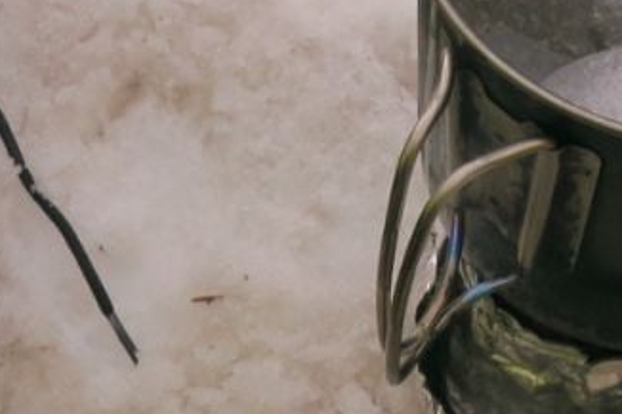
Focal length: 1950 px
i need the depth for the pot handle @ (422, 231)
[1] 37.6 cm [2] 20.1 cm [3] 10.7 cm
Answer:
1
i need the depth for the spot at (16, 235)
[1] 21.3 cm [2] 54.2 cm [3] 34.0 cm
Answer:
2
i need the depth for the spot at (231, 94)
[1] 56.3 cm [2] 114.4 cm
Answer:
1
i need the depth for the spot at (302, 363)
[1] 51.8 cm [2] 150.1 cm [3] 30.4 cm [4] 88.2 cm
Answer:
1
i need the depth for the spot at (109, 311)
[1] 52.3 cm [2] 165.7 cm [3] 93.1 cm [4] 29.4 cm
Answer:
1
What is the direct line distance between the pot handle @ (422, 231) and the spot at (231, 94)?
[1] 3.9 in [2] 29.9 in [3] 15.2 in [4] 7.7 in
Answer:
4
